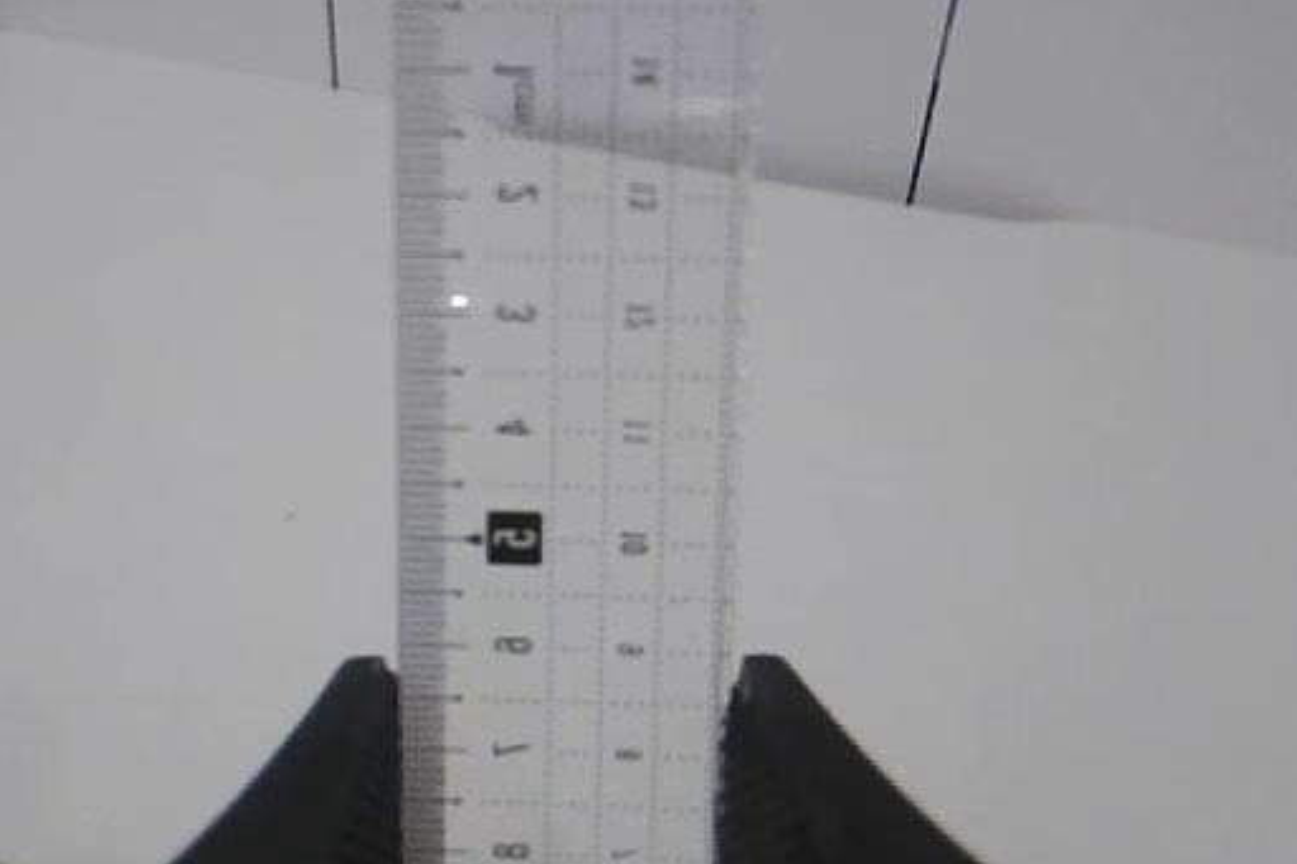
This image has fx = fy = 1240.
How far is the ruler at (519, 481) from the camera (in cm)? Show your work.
Actual size: about 3.0 cm
Endpoints: (401, 481), (733, 481)
Size in the image = 733 - 401 = 332 px
Depth = focal length * actual size / size in the image = 1240 * 3.0 / 332 = 11.2 cm
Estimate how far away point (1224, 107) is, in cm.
67.7
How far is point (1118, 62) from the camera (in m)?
0.68
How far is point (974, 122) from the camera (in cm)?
72.4
